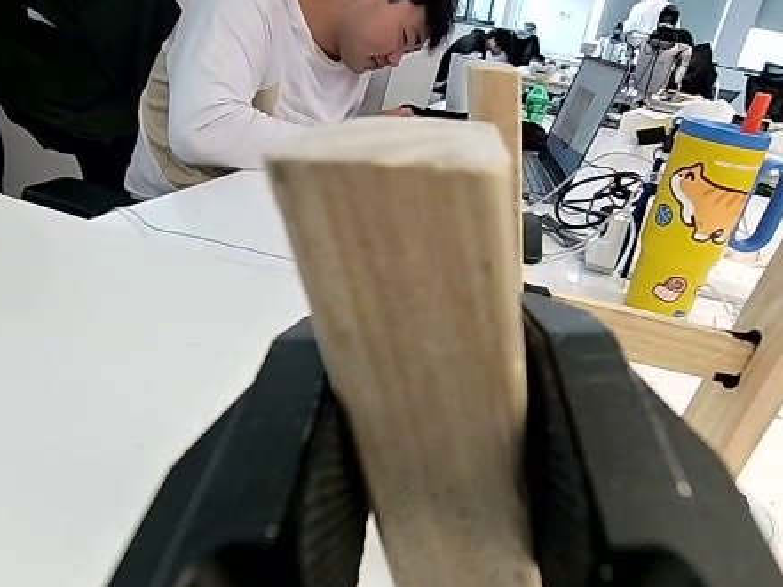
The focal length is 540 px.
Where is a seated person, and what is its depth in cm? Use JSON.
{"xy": [268, 61], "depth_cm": 87.3}
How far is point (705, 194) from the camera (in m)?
0.477
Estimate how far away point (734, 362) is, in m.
0.208
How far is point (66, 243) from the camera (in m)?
0.478
